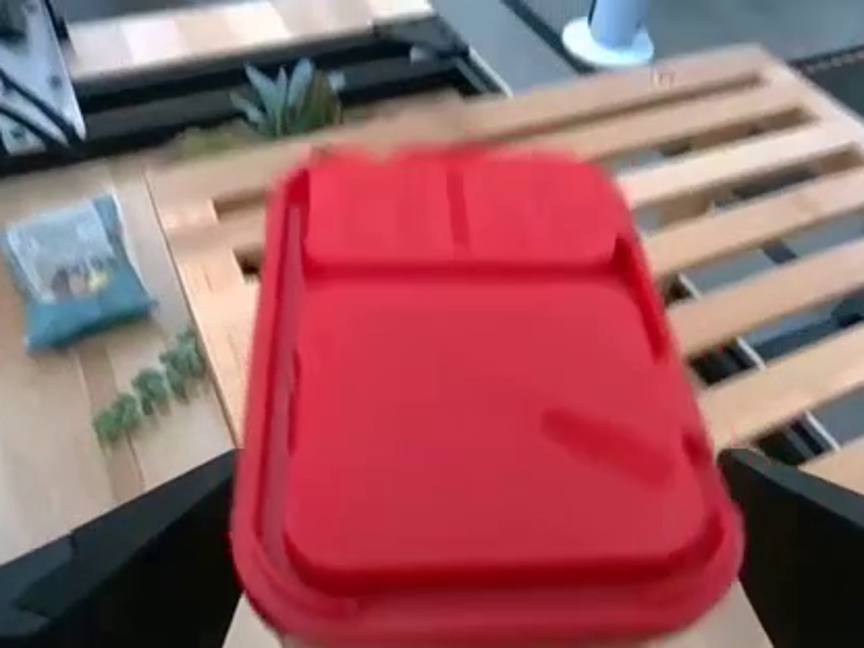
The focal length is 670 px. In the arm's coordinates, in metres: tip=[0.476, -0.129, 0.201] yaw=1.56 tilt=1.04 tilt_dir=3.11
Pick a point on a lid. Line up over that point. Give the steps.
Lid: at (484, 447)
Going straight down, the gripper lands at: (494, 483)
Offset right in the image: about -0.007 m
Offset up in the image: about -0.019 m (as if seen from straight overhead; perspective puts the point's pixel above the landing spot)
Image right, in the arm's axes = (cos(yaw), sin(yaw)) = (cos(1.56), sin(1.56)) = (0.011, 1.000)
Image up, in the arm's axes = (-sin(yaw), cos(yaw)) = (-1.000, 0.011)
Move = offset right * image right + offset up * image up = -0.007 * (0.011, 1.000) + (-0.019) * (-1.000, 0.011) = (0.019, -0.007) m
Goal = tip + move = (0.476, -0.129) + (0.019, -0.007) = (0.495, -0.136) m
Length of the move = sqrt(0.019^2 + (-0.007)^2) = 0.02025 m
Already lined up (within 0.02 m)? 0.02025 >= 0.02, so no
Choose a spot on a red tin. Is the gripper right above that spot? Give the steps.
Red tin: at (474, 395)
Going straight down, the gripper lands at: (494, 483)
Offset right in the image: about -0.008 m
Offset up in the image: about -0.013 m (as if seen from straight overhead; perspective puts the point's pixel above the landing spot)
Image right, in the arm's axes = (cos(yaw), sin(yaw)) = (cos(1.56), sin(1.56)) = (0.011, 1.000)
Image up, in the arm's axes = (-sin(yaw), cos(yaw)) = (-1.000, 0.011)
Move = offset right * image right + offset up * image up = -0.008 * (0.011, 1.000) + (-0.013) * (-1.000, 0.011) = (0.013, -0.008) m
Goal = tip + move = (0.476, -0.129) + (0.013, -0.008) = (0.489, -0.137) m
Length of the move = sqrt(0.013^2 + (-0.008)^2) = 0.015 m
Lined up (within 0.02 m)? 0.015 < 0.02, so yes
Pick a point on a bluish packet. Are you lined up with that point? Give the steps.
Bluish packet: at (75, 266)
Going straight down, the gripper lands at: (494, 483)
Offset right in the image: about -0.203 m
Offset up in the image: about 0.227 m
Image right, in the arm's axes = (cos(yaw), sin(yaw)) = (cos(1.56), sin(1.56)) = (0.011, 1.000)
Image up, in the arm's axes = (-sin(yaw), cos(yaw)) = (-1.000, 0.011)
Move = offset right * image right + offset up * image up = -0.203 * (0.011, 1.000) + 0.227 * (-1.000, 0.011) = (-0.229, -0.201) m
Goal = tip + move = (0.476, -0.129) + (-0.229, -0.201) = (0.247, -0.330) m
Length of the move = sqrt((-0.229)^2 + (-0.201)^2) = 0.305 m
Lined up (within 0.02 m)? 0.305 >= 0.02, so no
